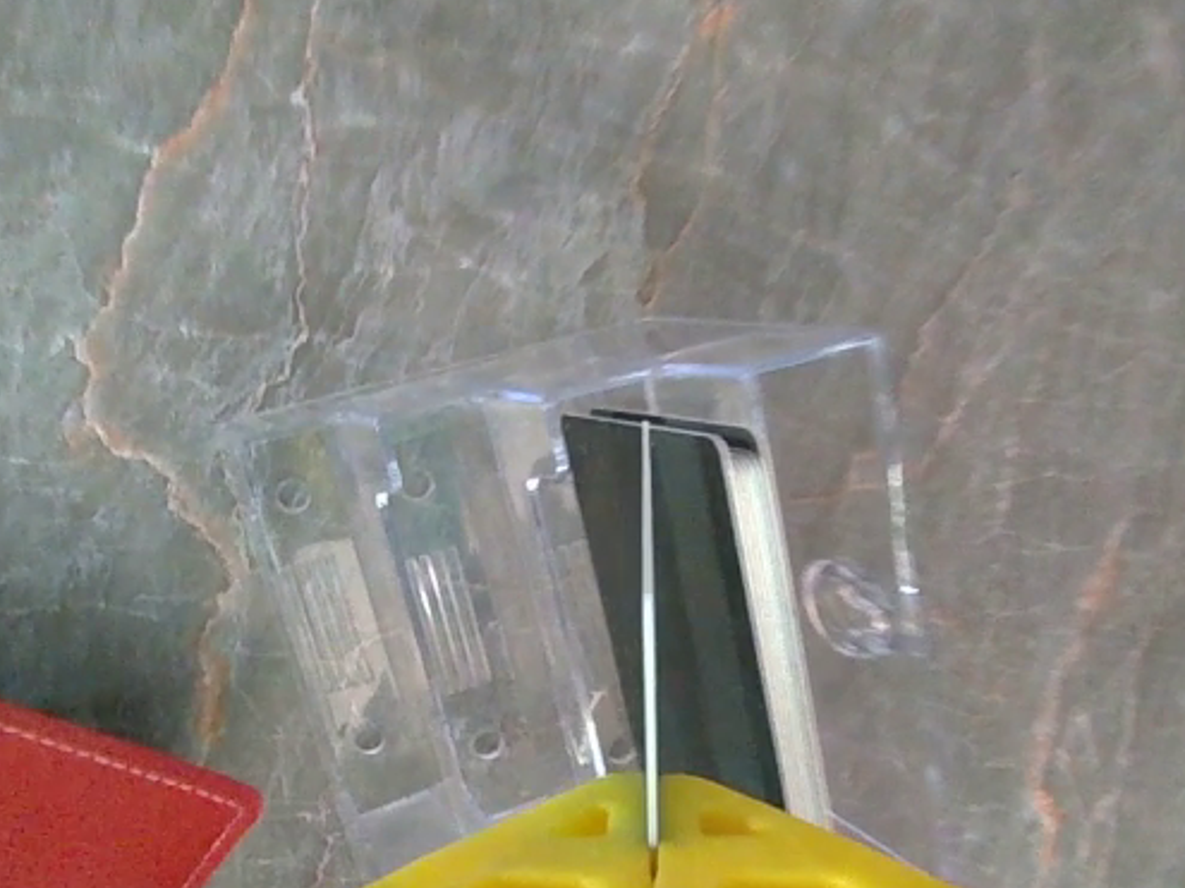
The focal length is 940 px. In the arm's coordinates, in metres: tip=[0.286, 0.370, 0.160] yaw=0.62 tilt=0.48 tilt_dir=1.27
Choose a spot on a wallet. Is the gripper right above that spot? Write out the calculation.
Wallet: at (53, 843)
Spot straight below the gripper: (433, 527)
Gap right in the picture ≈ -0.078 m
Gap up in the picture ≈ -0.050 m
Picture right, in the arm's axes = (cos(yaw), sin(yaw)) = (cos(0.62), sin(0.62)) = (0.814, 0.581)
Picture up, in the arm's axes = (-sin(yaw), cos(yaw)) = (-0.581, 0.814)
Move = gap right * picture right + gap up * picture up = -0.078 * (0.814, 0.581) + (-0.050) * (-0.581, 0.814) = (-0.034, -0.086) m
New position = tip + move = (0.286, 0.370) + (-0.034, -0.086) = (0.252, 0.284) m
Distance to move = sqrt((-0.034)^2 + (-0.086)^2) = 0.092 m
Lined up (within 0.02 m)? 0.092 >= 0.02, so no
